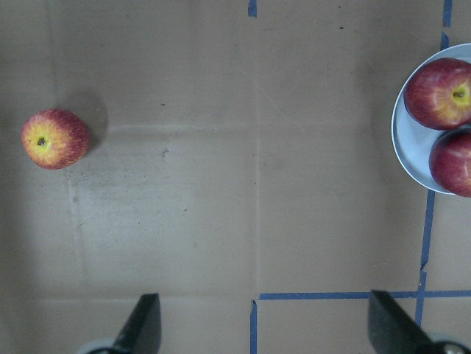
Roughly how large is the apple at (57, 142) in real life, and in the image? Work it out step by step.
Real size ≈ 6.7 cm
Edges: (42, 111), (69, 165)
Size in the image = √((69 − 42)² + (165 − 111)²) = 60 px
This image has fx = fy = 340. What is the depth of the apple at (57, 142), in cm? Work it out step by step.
Distance = focal length × real size / size in the image = 340 × 6.7 / 60 = 38.0 cm
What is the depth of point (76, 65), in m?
0.424
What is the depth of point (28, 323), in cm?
49.5
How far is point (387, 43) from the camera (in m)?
0.418
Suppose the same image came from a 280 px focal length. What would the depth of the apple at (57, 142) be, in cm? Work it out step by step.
Distance = focal length × real size / size in the image = 280 × 6.7 / 60 = 31.3 cm
